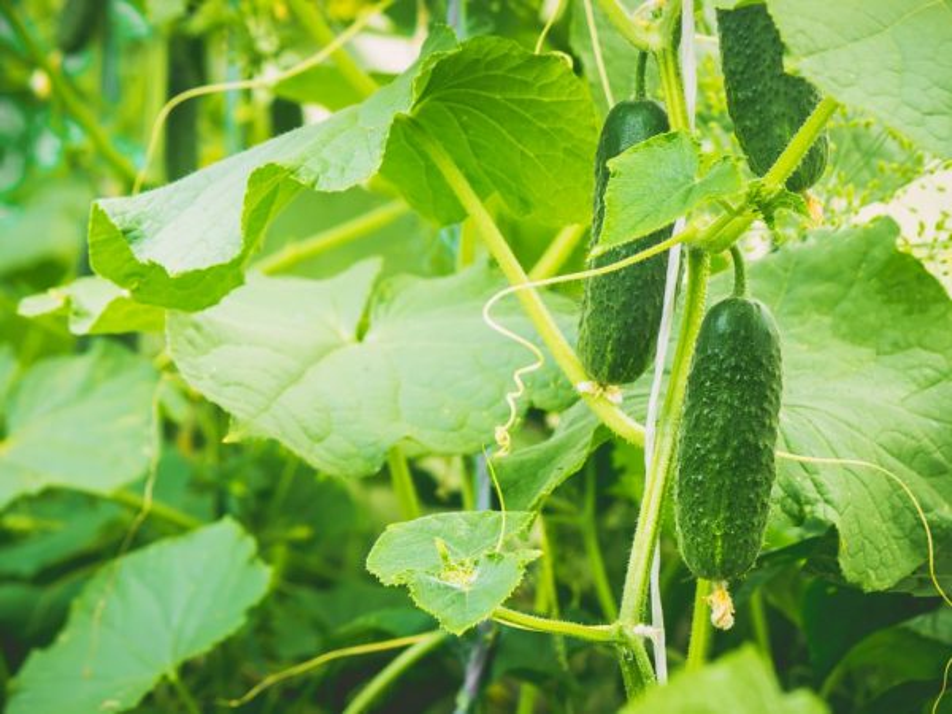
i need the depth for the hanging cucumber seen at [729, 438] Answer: 0.59 m
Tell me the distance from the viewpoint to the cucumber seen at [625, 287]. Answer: 0.64 m
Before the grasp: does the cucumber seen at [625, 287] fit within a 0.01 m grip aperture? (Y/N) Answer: N
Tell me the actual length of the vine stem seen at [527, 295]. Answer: 0.16 m
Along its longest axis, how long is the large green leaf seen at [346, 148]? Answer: 0.21 m
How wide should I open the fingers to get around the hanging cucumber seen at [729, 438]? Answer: 0.03 m
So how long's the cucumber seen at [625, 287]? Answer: 0.10 m
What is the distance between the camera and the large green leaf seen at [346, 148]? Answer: 0.68 m
